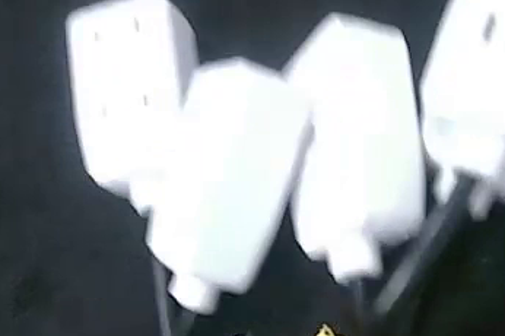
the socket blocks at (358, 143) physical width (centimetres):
2.5
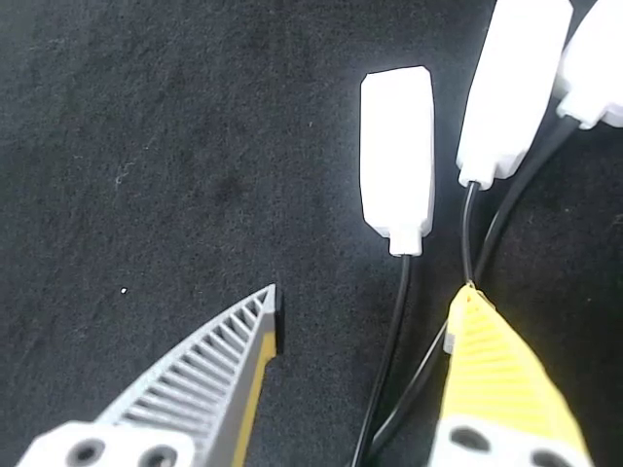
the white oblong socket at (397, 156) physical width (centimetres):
2.2
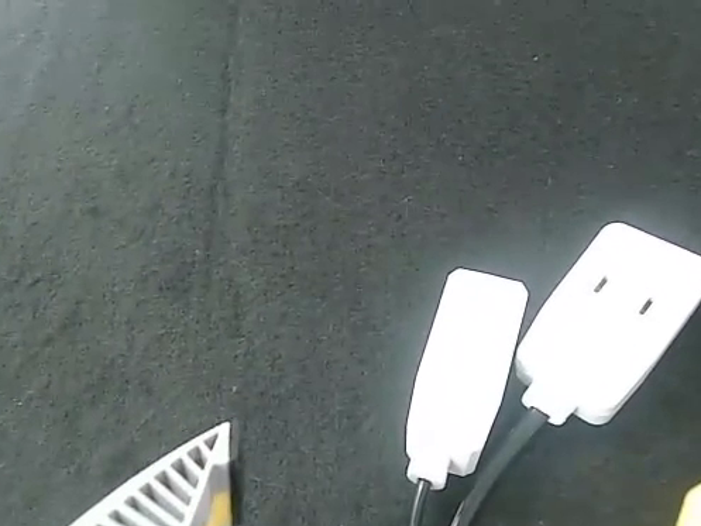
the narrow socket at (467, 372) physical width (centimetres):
2.2
